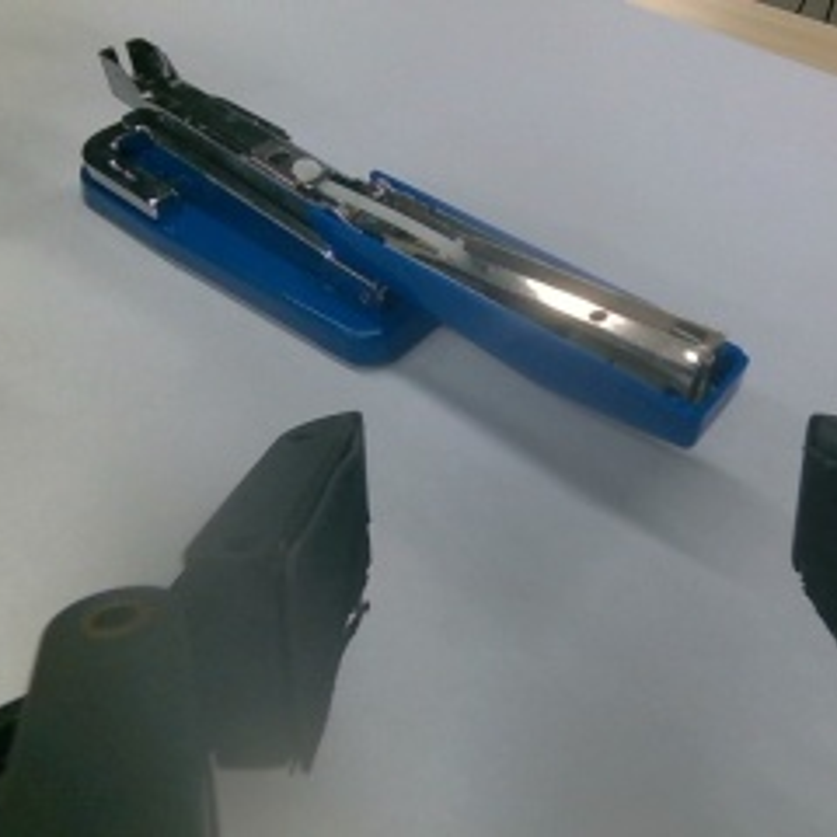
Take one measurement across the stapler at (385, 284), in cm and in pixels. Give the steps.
Real span ~ 4.8 cm
Edge pixels: (347, 361), (431, 196)
Apparent span = sqrt((431 - 347)**2 + (361 - 196)**2) = 185 px
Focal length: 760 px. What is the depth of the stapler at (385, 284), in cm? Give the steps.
Depth = focal length * real span / apparent span = 760 * 4.8 / 185 = 19.7 cm
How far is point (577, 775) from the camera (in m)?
0.14
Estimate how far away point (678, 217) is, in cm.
25.2
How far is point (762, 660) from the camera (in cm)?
15.6
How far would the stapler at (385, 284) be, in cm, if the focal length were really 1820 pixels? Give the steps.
Depth = focal length * real span / apparent span = 1820 * 4.8 / 185 = 47.2 cm
